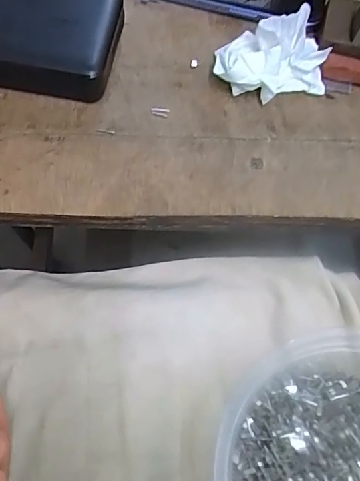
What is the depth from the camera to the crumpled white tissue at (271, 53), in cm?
27.6
